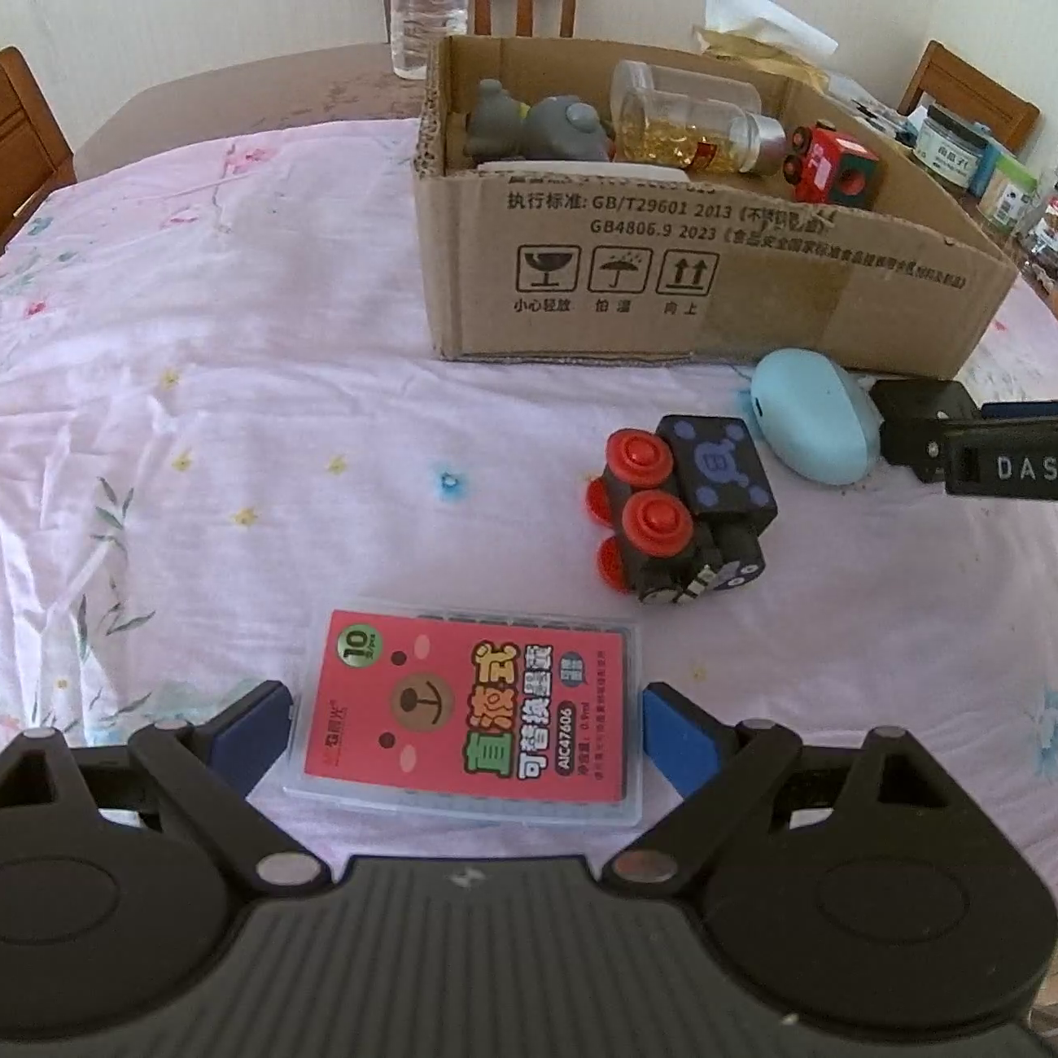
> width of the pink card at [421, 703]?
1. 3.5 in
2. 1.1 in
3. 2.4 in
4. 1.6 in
4.
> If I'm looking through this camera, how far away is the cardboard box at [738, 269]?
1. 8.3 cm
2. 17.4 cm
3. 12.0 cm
2.
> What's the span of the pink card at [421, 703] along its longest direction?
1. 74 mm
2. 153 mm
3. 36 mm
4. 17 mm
1.
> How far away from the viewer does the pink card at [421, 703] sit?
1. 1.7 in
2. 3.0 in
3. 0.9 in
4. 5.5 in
4.
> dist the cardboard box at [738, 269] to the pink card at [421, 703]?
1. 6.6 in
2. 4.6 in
1.
